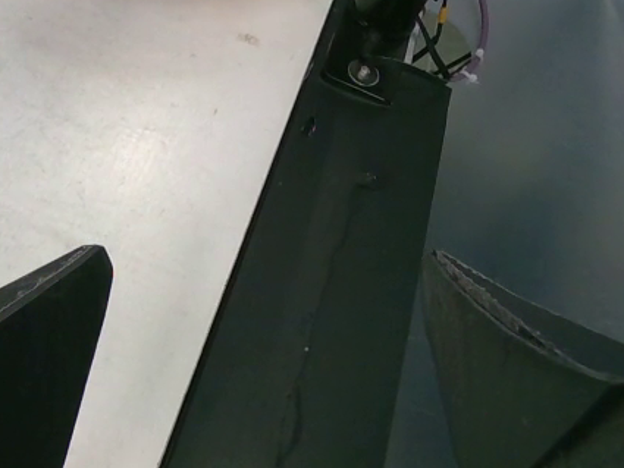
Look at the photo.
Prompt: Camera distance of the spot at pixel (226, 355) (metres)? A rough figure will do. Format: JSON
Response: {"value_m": 0.38}

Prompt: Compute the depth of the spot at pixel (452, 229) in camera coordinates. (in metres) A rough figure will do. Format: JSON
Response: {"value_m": 0.49}

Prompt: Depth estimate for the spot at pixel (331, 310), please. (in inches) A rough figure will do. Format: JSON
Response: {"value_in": 16}

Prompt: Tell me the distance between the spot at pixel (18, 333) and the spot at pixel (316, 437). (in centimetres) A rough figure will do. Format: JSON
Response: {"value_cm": 31}

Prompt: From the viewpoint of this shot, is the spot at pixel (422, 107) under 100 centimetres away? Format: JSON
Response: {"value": true}

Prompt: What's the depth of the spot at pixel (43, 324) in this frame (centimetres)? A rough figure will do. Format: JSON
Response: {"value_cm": 11}

